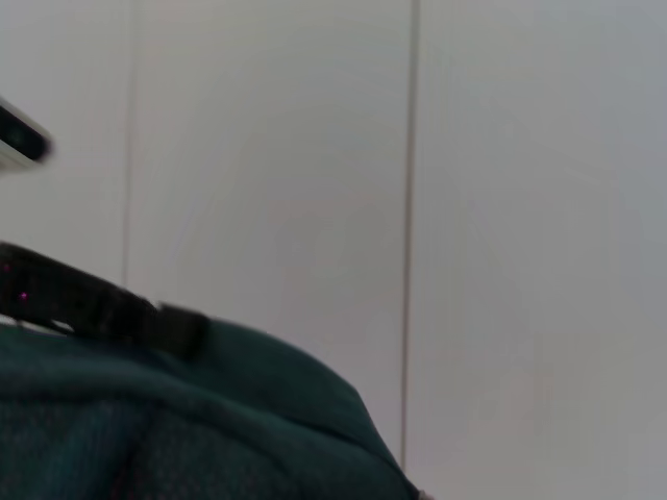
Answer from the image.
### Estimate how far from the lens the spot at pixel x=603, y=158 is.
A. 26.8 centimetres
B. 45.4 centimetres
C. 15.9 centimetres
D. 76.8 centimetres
B

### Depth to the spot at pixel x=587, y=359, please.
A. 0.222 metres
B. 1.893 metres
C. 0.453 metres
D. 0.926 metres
C

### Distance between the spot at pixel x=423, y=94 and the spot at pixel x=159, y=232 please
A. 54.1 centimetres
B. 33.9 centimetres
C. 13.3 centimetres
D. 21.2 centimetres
B

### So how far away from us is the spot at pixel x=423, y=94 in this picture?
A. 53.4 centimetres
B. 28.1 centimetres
A

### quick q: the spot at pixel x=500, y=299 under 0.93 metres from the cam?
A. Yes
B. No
A

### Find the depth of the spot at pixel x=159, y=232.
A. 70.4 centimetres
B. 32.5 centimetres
A

